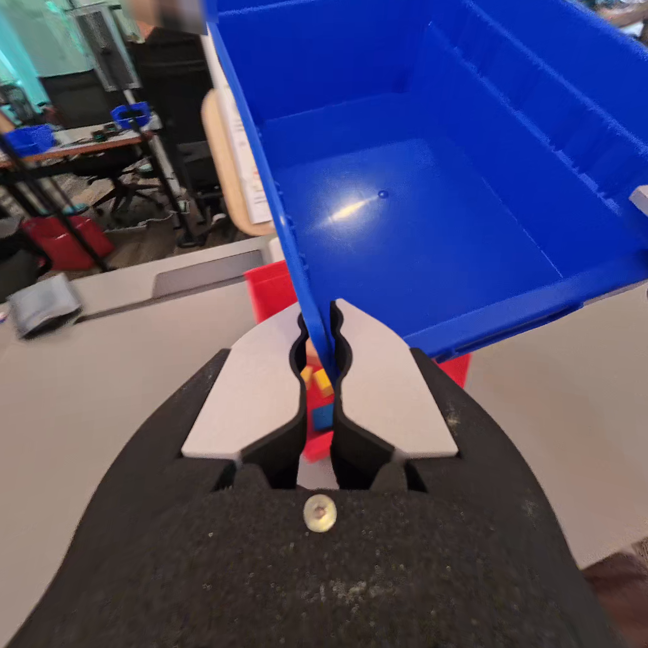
Prompt: Tell me whether the surface at (34, 374) is closer to the camera than the surface at (535, 137). (Y/N)
Response: N

Prompt: From where this photo was taken, how far away is the surface at (68, 557)?
Response: 4.7 cm

Prompt: Which is closer to where the photo was taken from, the surface at (265, 426) or the surface at (103, 450)?
Response: The surface at (265, 426)

Prompt: Please report the distance between the lens and the surface at (633, 224).
Response: 16.0 cm

